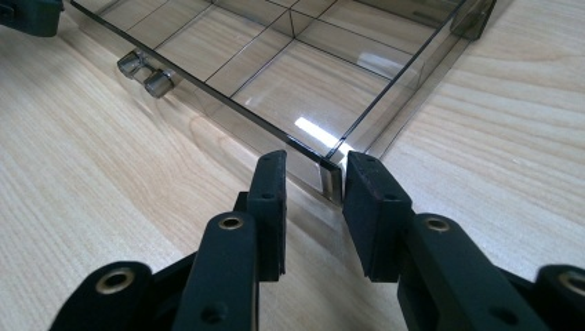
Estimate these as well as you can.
If I'm looking through this camera, how far away is the surface at 65,218?
1: 0.28 m
2: 0.13 m
2
The surface at 483,131 — depth?
1: 0.20 m
2: 0.12 m
2
What's the depth of the surface at 286,312 in this frame?
1: 0.37 m
2: 0.10 m
3: 0.19 m
2
Where along the depth axis is the surface at 341,240, counting from the camera?
1: 0.11 m
2: 0.05 m
3: 0.07 m
4: 0.04 m
1
From this vantage point, how far off is the surface at 146,141?
1: 0.15 m
2: 0.28 m
3: 0.54 m
1
How far is the surface at 446,182 from where the picture was taken?
1: 0.11 m
2: 0.07 m
1
